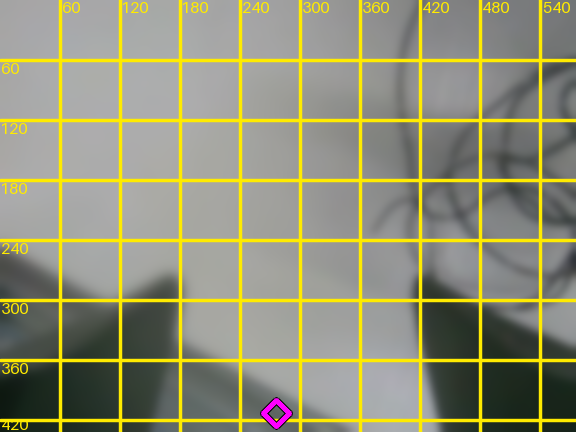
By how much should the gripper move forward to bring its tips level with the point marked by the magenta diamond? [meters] 0.019 m
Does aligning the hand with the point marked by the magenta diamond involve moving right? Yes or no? no
